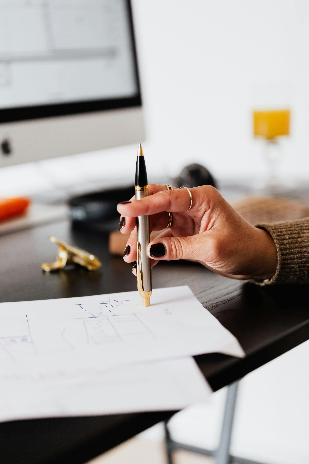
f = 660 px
I'm checking: the silver and gold ballpoint pen further than 80 centimeters from the camera?
A. No
B. Yes
A. No
Depth estimate for the surface at (285, 319), please.
A. 7.3 centimeters
B. 14.3 centimeters
C. 55.0 centimeters
D. 28.1 centimeters
C. 55.0 centimeters
Depth reading at the surface at (67, 261)?
A. 69.9 centimeters
B. 46.7 centimeters
A. 69.9 centimeters
In this picture, how far from the camera is the surface at (185, 389)?
A. 45.9 centimeters
B. 68.4 centimeters
A. 45.9 centimeters
Tell me the distance from the viewpoint to the surface at (166, 386).
A. 46.0 centimeters
B. 95.8 centimeters
A. 46.0 centimeters
Compute the norm of the vector from the silver and gold ballpoint pen near (142, 232) to the surface at (67, 261).
A. 26.6 centimeters
B. 42.6 centimeters
C. 68.2 centimeters
D. 16.6 centimeters
D. 16.6 centimeters
